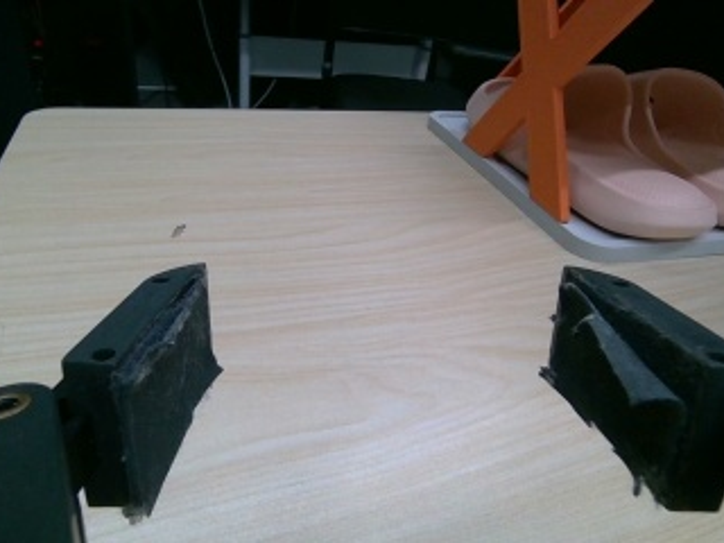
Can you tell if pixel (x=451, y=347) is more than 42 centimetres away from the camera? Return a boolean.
False
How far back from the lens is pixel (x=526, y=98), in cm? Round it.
Close to 36 centimetres.
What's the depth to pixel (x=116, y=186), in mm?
Looks like 321 millimetres.
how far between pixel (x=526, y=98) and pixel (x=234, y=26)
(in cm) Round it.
Just about 185 centimetres.
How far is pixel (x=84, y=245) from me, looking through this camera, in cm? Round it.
The depth is 26 centimetres.
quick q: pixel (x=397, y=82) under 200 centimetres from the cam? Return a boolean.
True
